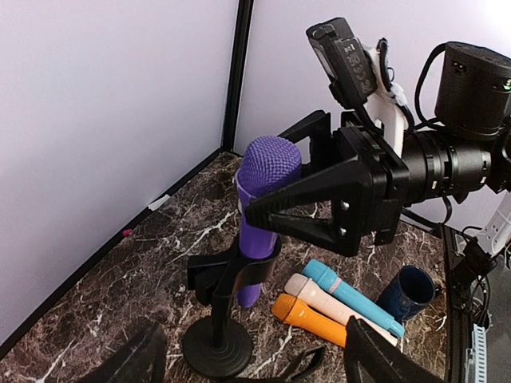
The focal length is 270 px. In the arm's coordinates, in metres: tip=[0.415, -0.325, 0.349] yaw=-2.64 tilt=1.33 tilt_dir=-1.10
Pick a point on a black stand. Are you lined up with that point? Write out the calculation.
Black stand: pixel (217, 343)
Going straight down, the gripper lands: below the picture
Error right in the picture: about -0.014 m
Error up in the picture: about 0.103 m
Picture right, in the arm's axes = (cos(yaw), sin(yaw)) = (cos(-2.64), sin(-2.64)) = (-0.877, -0.481)
Picture up, in the arm's axes = (-sin(yaw), cos(yaw)) = (0.481, -0.877)
Move = error right * picture right + error up * picture up = -0.014 * (-0.877, -0.481) + 0.103 * (0.481, -0.877) = (0.062, -0.084) m
New position = tip + move = (0.415, -0.325) + (0.062, -0.084) = (0.477, -0.409) m
Distance to move = sqrt(0.062^2 + (-0.084)^2) = 0.104 m
Lined up (within 0.02 m)? 0.104 >= 0.02, so no
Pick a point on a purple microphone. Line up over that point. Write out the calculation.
Purple microphone: pixel (270, 167)
Going straight down, the gripper lands: below the picture
Error right in the picture: about 0.011 m
Error up in the picture: about 0.110 m
Picture right, in the arm's axes = (cos(yaw), sin(yaw)) = (cos(-2.64), sin(-2.64)) = (-0.877, -0.481)
Picture up, in the arm's axes = (-sin(yaw), cos(yaw)) = (0.481, -0.877)
Move = error right * picture right + error up * picture up = 0.011 * (-0.877, -0.481) + 0.110 * (0.481, -0.877) = (0.043, -0.102) m
New position = tip + move = (0.415, -0.325) + (0.043, -0.102) = (0.458, -0.427) m
Distance to move = sqrt(0.043^2 + (-0.102)^2) = 0.111 m
Already lined up (within 0.02 m)? 0.111 >= 0.02, so no
